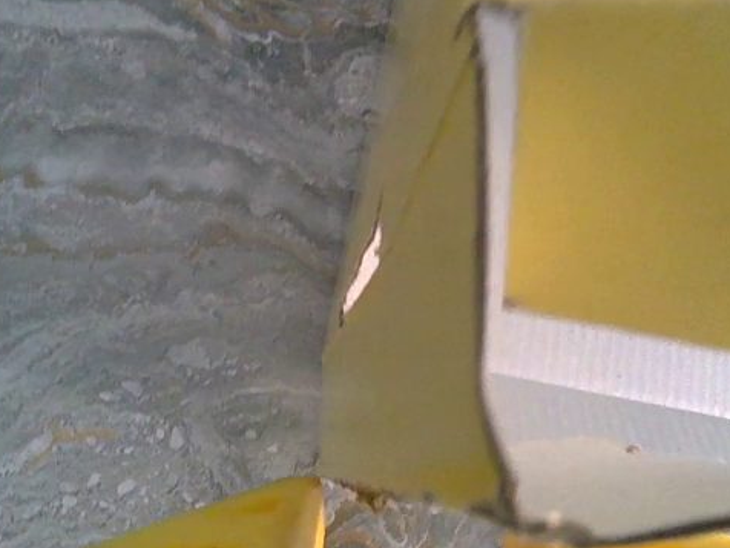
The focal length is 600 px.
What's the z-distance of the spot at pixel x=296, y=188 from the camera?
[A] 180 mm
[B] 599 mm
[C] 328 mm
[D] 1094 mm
[A] 180 mm
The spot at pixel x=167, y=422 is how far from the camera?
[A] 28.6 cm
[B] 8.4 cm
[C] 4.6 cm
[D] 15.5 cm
[D] 15.5 cm
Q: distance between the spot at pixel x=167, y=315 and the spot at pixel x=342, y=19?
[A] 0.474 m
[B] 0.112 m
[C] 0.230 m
[B] 0.112 m
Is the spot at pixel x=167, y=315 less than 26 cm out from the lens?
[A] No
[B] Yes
[B] Yes
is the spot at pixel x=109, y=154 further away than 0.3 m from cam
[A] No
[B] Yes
[A] No
